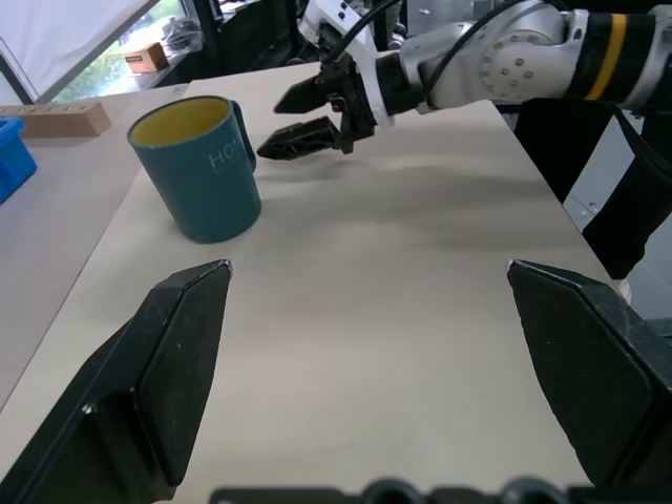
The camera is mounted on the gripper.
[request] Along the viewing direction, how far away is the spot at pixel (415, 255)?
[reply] 0.292 m
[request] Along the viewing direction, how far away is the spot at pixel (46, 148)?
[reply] 0.519 m
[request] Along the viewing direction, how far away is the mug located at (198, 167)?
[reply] 0.284 m
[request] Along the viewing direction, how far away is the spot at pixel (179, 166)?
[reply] 0.279 m
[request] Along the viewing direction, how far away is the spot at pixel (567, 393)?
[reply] 0.079 m
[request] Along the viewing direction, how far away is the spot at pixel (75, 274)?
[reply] 0.333 m
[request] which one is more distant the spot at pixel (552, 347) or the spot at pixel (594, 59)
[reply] the spot at pixel (594, 59)
